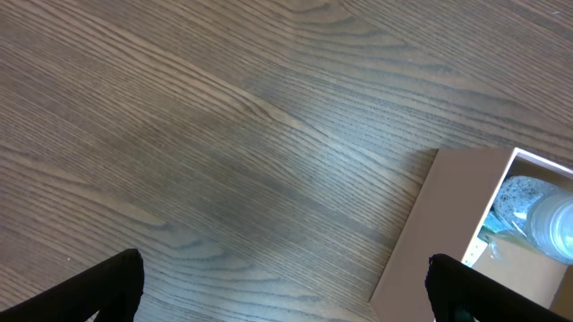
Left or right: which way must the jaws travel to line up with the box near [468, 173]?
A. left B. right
B.

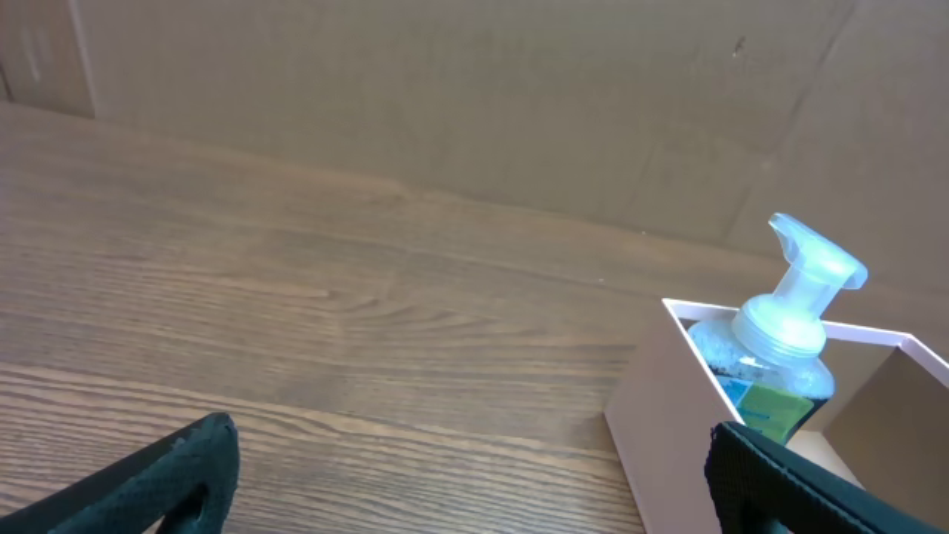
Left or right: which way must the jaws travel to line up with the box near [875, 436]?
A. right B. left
A.

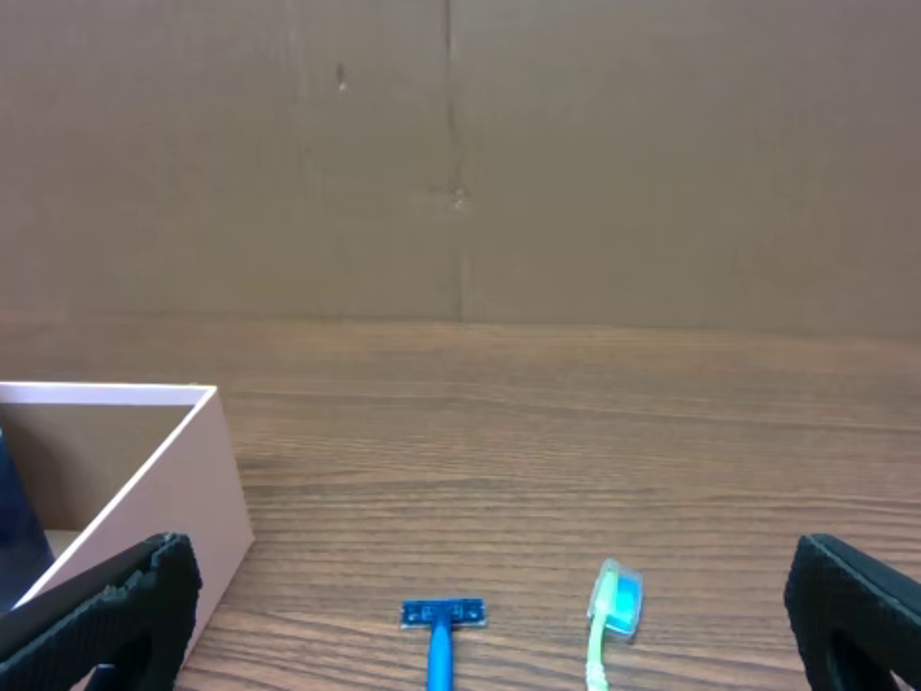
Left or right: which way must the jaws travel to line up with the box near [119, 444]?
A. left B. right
A.

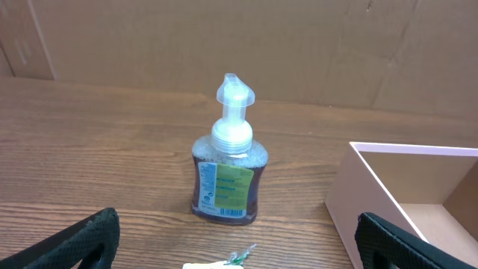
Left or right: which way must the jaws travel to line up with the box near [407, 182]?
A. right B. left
A.

